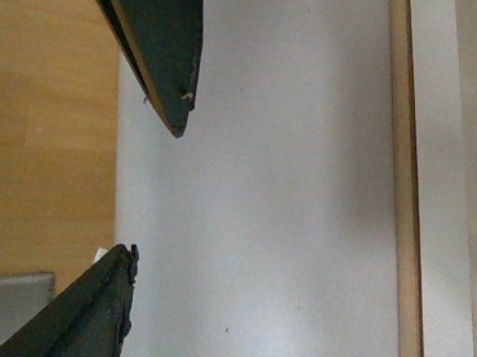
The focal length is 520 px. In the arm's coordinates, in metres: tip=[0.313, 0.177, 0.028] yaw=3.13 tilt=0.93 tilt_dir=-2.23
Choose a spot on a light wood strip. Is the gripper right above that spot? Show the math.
Light wood strip: at (400, 137)
Going straight down, the gripper lands at: (87, 230)
Error right in the image ≈ 0.175 m
Error up in the image ≈ 0.055 m
Image right, in the arm's axes = (cos(yaw), sin(yaw)) = (cos(3.13), sin(3.13)) = (-1.000, 0.012)
Image up, in the arm's axes = (-sin(yaw), cos(yaw)) = (-0.012, -1.000)
Move = error right × image right + error up × image up = 0.175 × (-1.000, 0.012) + 0.055 × (-0.012, -1.000) = (-0.176, -0.053) m
Target = tip + move = (0.313, 0.177) + (-0.176, -0.053) = (0.137, 0.124) m
Distance to move = √((-0.176)² + (-0.053)²) = 0.184 m
Lined up (within 0.02 m)? 0.184 ≥ 0.02, so no
